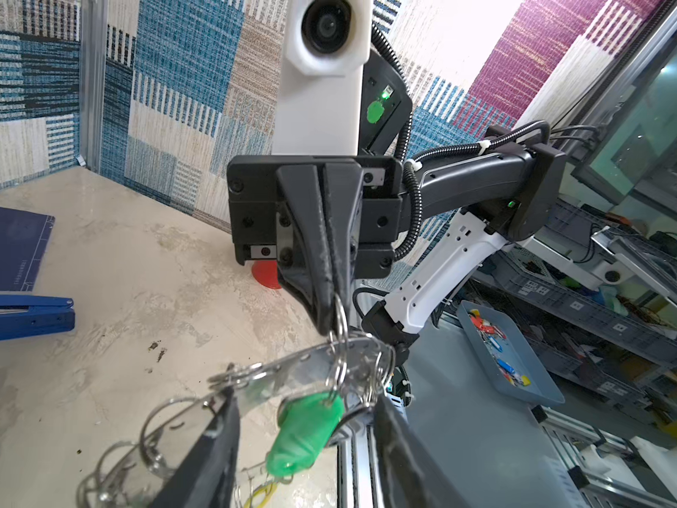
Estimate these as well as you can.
Find which of the point at (76,244) and the point at (594,186) lies farther from the camera.
A) the point at (76,244) B) the point at (594,186)

B) the point at (594,186)

Depth estimate for the point at (460,435), please.
A) 33.6 centimeters B) 57.8 centimeters

B) 57.8 centimeters

What's the distance to the point at (265,346) from the camera position?
A) 25.6 centimeters B) 197.2 centimeters C) 99.8 centimeters D) 50.5 centimeters

D) 50.5 centimeters

The point at (460,435) and the point at (254,327): distance?
A) 43.3 centimeters B) 63.8 centimeters

A) 43.3 centimeters

